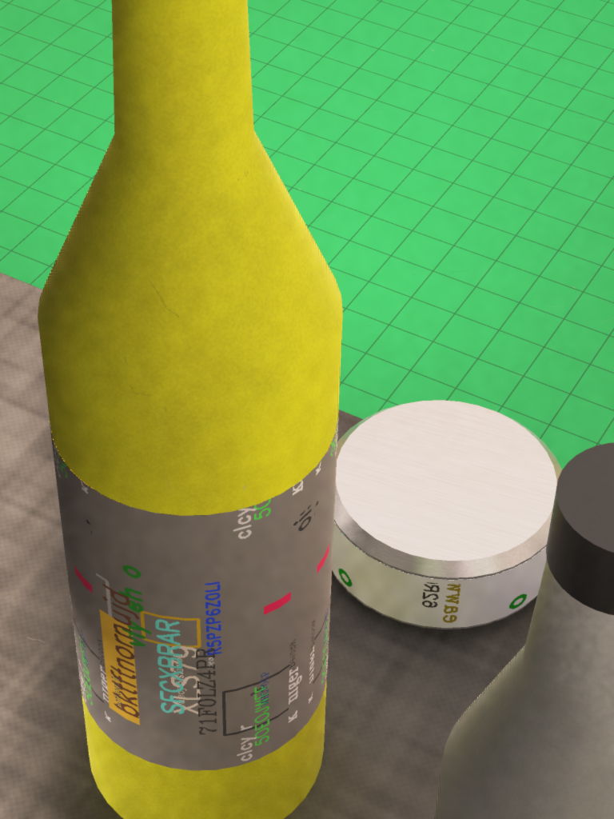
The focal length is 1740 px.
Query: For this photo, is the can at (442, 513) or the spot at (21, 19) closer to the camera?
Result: The can at (442, 513).
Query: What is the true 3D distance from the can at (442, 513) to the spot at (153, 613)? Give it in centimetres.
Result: 15.7 cm.
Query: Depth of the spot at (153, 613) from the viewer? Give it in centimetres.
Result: 46.1 cm.
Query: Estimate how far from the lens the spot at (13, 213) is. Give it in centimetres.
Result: 180.9 cm.
